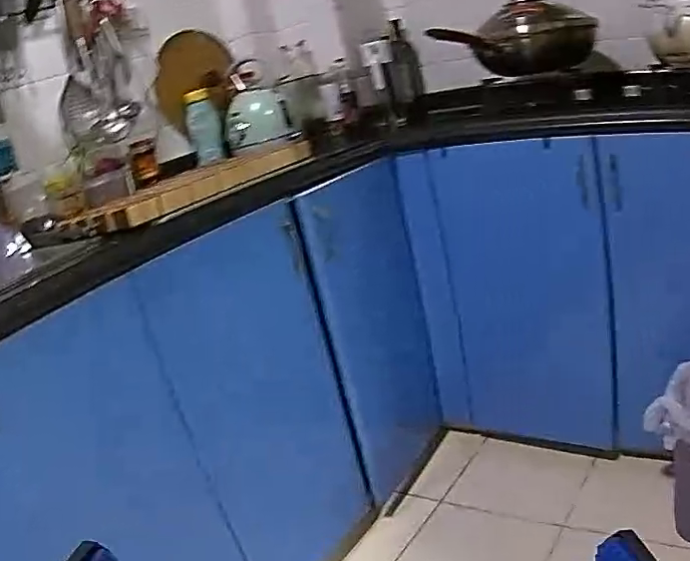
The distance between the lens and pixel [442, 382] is 152.7 centimeters.
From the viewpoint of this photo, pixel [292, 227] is 110.9 centimeters away.
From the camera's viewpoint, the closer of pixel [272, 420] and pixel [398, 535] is pixel [272, 420].
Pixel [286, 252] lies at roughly 109.3 centimeters from the camera.
